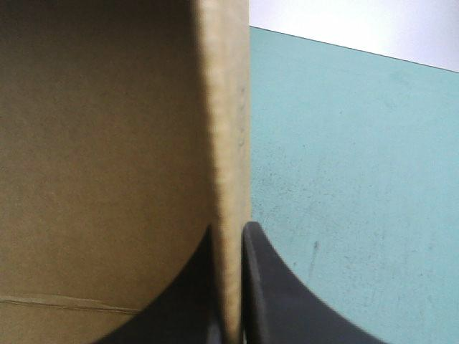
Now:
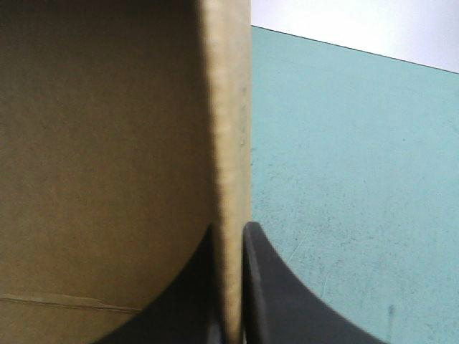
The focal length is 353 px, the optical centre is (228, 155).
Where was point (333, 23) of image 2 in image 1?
[290, 15]
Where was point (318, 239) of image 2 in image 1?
[261, 190]
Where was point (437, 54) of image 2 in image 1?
[380, 41]
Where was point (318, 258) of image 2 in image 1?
[259, 205]
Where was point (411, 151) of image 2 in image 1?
[347, 122]
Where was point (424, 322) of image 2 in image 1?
[342, 255]
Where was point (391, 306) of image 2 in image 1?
[316, 242]
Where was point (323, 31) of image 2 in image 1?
[280, 22]
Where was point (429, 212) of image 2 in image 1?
[357, 170]
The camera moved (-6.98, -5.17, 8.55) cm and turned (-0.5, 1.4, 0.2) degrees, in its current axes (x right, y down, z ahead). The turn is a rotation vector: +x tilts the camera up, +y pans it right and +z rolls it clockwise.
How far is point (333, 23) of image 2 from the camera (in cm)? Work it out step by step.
In image 1: (290, 15)
Lens distortion: small
Corrected for the turn = (290, 15) rotated by (0.5, -1.4, -0.2) degrees = (281, 12)
Shift in x = 281 − 333 = -52 px
Pixels from centre = 281 − 228 = 53 px
Depth = (focal length × move right − pixels from centre × move ahead) / shift = (353 × (-6.98) − 53 × 8.55) / (-52) = (-2463.94 − 453.15) / (-52) = -2917.09 / (-52) = 56.1 cm
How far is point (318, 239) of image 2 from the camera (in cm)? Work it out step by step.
In image 1: (261, 190)
Lens distortion: small
Corrected for the turn = (261, 190) rotated by (0.5, -1.4, -0.2) degrees = (252, 187)
Shift in x = 252 − 318 = -66 px
Pixels from centre = 252 − 228 = 24 px
Depth = (focal length × move right − pixels from centre × move ahead) / shift = (353 × (-6.98) − 24 × 8.55) / (-66) = (-2463.94 − 205.2) / (-66) = -2669.14 / (-66) = 40.4 cm
